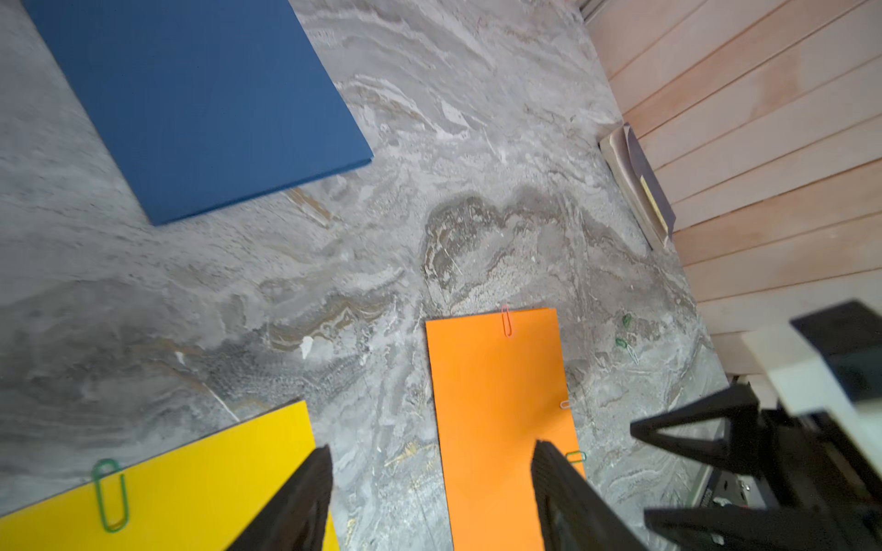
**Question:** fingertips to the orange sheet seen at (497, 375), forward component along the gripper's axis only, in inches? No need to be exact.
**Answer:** Depth-wise, along the approach, the orange sheet lies in front of the fingers by 6 inches.

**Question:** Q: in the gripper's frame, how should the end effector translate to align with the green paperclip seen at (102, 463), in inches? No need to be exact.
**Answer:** The in-plane displacement between the gripper axis and the green paperclip seen at (102, 463) amounts to 6 inches left and 2 inches down.

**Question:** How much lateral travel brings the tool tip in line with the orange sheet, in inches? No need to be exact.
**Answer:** The left/right displacement of the orange sheet relative to the tool tip is 2 inches right.

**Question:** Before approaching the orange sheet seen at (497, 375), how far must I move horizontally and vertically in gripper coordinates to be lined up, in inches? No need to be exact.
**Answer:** The alignment correction needed for the orange sheet seen at (497, 375) in the end effector's frame is 2 inches right and 4 inches down.

